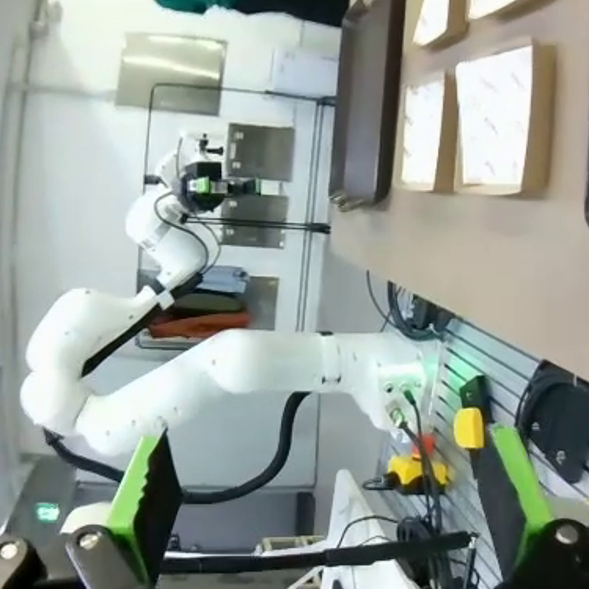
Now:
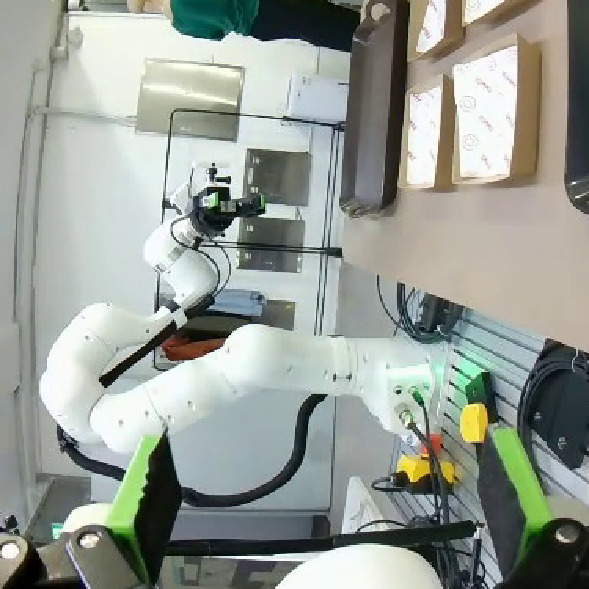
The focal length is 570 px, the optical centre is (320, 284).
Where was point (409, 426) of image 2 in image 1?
[400, 425]
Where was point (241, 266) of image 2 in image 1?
[224, 242]
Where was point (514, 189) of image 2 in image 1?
[522, 201]
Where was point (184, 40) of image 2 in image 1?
[165, 13]
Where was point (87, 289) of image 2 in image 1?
[68, 268]
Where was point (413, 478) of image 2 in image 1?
[405, 479]
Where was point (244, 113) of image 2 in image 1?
[226, 87]
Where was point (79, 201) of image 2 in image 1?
[59, 178]
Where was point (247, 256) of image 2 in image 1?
[230, 232]
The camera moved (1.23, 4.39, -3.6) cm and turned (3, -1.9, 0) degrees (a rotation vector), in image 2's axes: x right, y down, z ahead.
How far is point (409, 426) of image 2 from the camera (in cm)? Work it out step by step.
Same point in image 1: (400, 425)
Lens distortion: small
Corrected for the turn = (400, 425) rotated by (-3, 1.9, 0) degrees = (421, 458)
Shift in y = 458 − 426 = 32 px
Pixels from centre = 458 − 284 = 174 px
Depth = (focal length × move down − pixels from centre × move ahead) ÷ shift = (570 × 4.39 − 174 × (-3.6)) ÷ 32 = (2502.3 − (-626.4)) ÷ 32 = 3128.7 ÷ 32 = 97.8 cm
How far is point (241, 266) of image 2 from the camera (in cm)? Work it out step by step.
Same point in image 1: (224, 242)
Lens distortion: small
Corrected for the turn = (224, 242) rotated by (-3, 1.9, 0) degrees = (244, 272)
Shift in y = 272 − 266 = 6 px, too small to triangulate
Depth ≈ 432.1 cm
